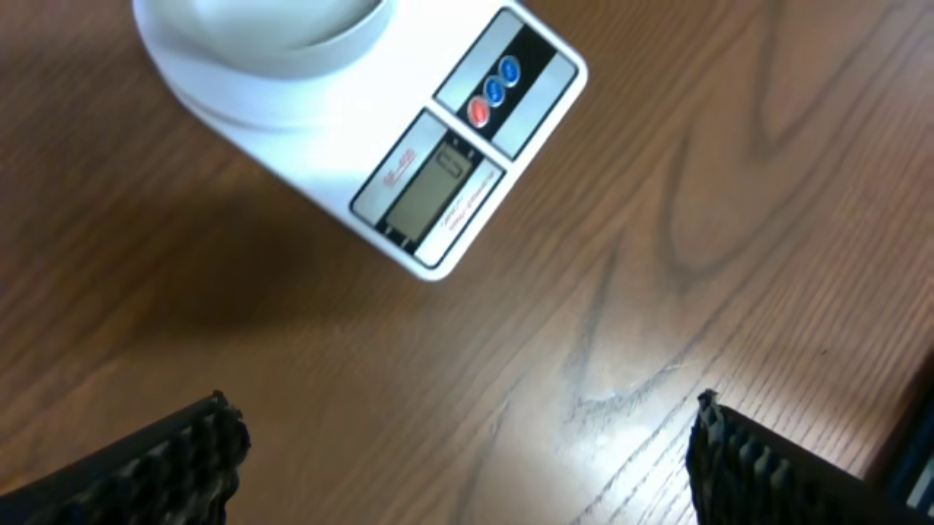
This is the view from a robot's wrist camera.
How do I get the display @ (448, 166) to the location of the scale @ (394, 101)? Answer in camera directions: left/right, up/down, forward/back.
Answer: Left: 2.8 cm, up: 3.3 cm, back: 0.4 cm.
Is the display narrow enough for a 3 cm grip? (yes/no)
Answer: Yes.
